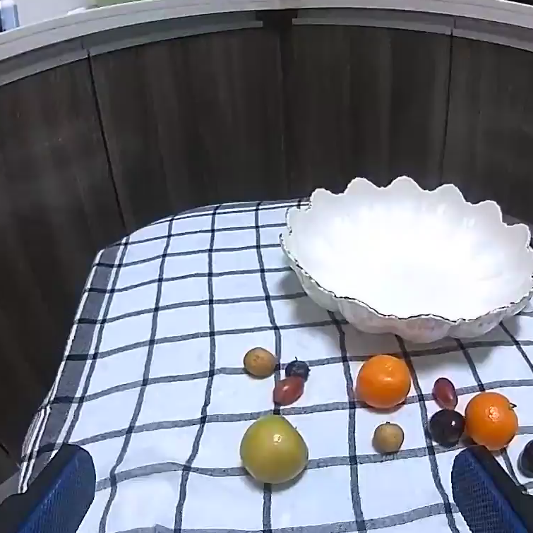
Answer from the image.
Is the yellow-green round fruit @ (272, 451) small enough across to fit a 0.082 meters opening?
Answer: yes
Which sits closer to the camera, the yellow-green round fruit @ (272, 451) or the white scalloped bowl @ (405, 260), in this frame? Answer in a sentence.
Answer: Of the yellow-green round fruit @ (272, 451) and the white scalloped bowl @ (405, 260), the one in front from the camera's view is the yellow-green round fruit.
